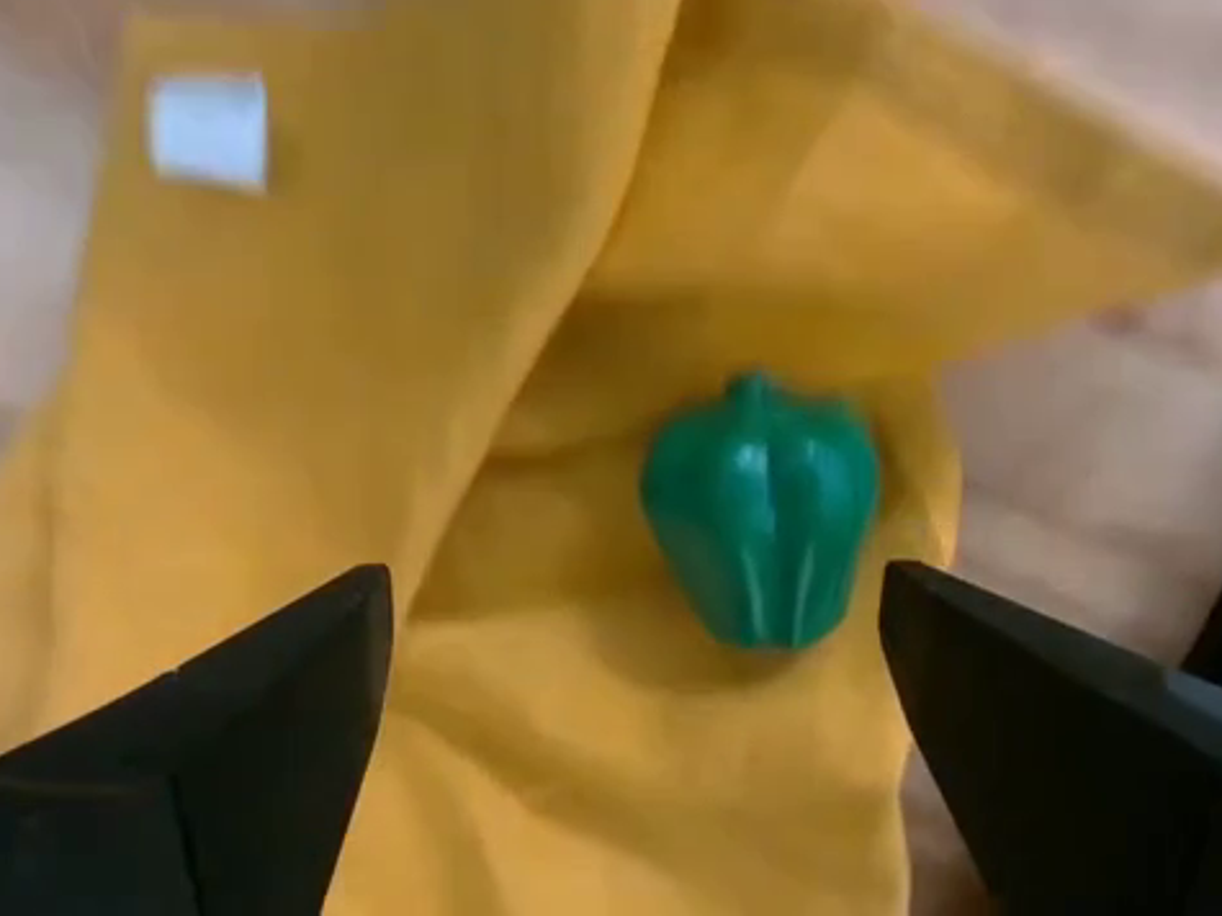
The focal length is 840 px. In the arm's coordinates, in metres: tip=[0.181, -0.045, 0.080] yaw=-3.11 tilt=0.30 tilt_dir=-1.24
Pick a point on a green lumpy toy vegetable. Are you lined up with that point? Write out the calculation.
Green lumpy toy vegetable: pixel (760, 469)
Going straight down, the gripper lands at: (648, 522)
Offset right in the image ≈ 0.021 m
Offset up in the image ≈ 0.012 m
Image right, in the arm's axes = (cos(yaw), sin(yaw)) = (cos(-3.11), sin(-3.11)) = (-1.000, -0.032)
Image up, in the arm's axes = (-sin(yaw), cos(yaw)) = (0.032, -1.000)
Move = offset right × image right + offset up × image up = 0.021 × (-1.000, -0.032) + 0.012 × (0.032, -1.000) = (-0.021, -0.013) m
Goal = tip + move = (0.181, -0.045) + (-0.021, -0.013) = (0.160, -0.058) m
Length of the move = √((-0.021)² + (-0.013)²) = 0.025 m
Lined up (within 0.02 m)? 0.025 ≥ 0.02, so no
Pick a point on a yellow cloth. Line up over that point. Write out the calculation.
Yellow cloth: pixel (634, 191)
Going straight down, the gripper lands at: (648, 522)
Offset right in the image ≈ -0.003 m
Offset up in the image ≈ 0.066 m
Image right, in the arm's axes = (cos(yaw), sin(yaw)) = (cos(-3.11), sin(-3.11)) = (-1.000, -0.032)
Image up, in the arm's axes = (-sin(yaw), cos(yaw)) = (0.032, -1.000)
Move = offset right × image right + offset up × image up = -0.003 × (-1.000, -0.032) + 0.066 × (0.032, -1.000) = (0.005, -0.066) m
Goal = tip + move = (0.181, -0.045) + (0.005, -0.066) = (0.186, -0.111) m
Length of the move = √(0.005² + (-0.066)²) = 0.066 m
Already lined up (within 0.02 m)? 0.066 ≥ 0.02, so no
